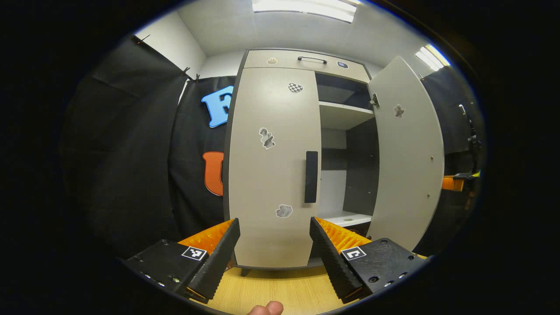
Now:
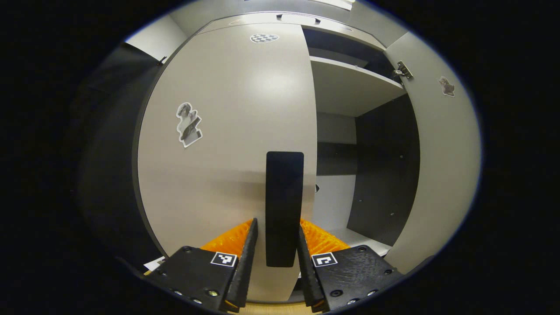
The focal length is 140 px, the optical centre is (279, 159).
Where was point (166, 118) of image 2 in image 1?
[250, 134]
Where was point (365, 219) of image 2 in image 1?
[354, 202]
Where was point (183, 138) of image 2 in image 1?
[265, 145]
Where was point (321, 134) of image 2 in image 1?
[322, 143]
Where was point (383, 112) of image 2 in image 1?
[362, 128]
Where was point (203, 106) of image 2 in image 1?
[273, 131]
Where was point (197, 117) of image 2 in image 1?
[271, 136]
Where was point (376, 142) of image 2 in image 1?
[358, 148]
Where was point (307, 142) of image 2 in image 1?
[317, 148]
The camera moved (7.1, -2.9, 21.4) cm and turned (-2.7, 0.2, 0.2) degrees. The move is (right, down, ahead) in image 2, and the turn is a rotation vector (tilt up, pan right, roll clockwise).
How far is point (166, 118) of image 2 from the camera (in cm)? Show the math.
Same point in image 1: (250, 134)
Lens distortion: too large to triangulate
Depth by eye ≈ 12.9 cm
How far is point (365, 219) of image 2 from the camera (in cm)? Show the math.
Same point in image 1: (354, 202)
Lens distortion: too large to triangulate
Depth by eye ≈ 33.6 cm
